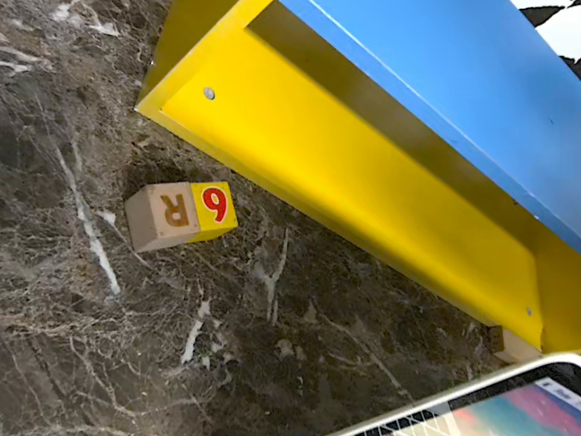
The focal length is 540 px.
Operator: Give your best guess for how wide the wooden block at 163,219 is. I need it in cm. Digits only.
Robot: 3.9
Operator: distance from camera to the wooden block at 163,219 (cm)? Digits only.
Robot: 30.1
